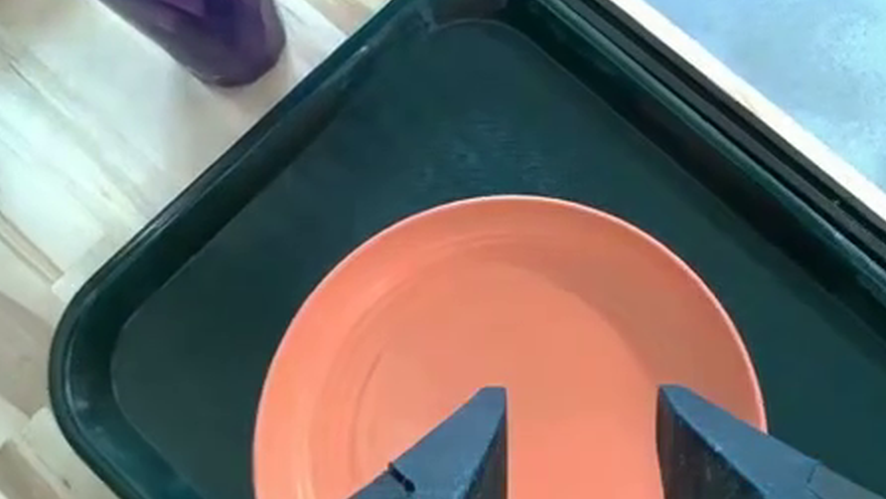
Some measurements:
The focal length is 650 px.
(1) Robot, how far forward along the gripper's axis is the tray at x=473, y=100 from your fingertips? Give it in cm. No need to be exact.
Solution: 30 cm.
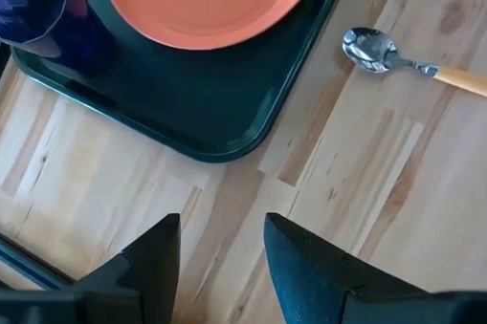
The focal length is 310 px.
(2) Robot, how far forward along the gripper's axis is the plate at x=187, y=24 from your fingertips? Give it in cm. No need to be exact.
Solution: 30 cm.
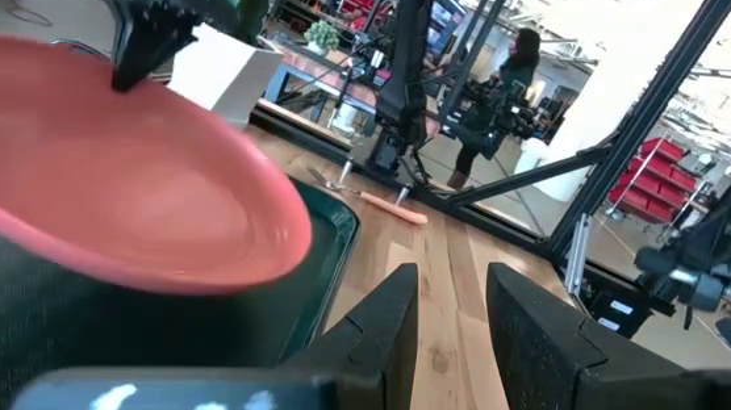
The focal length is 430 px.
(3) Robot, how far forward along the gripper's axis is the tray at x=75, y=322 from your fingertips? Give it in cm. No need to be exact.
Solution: 12 cm.
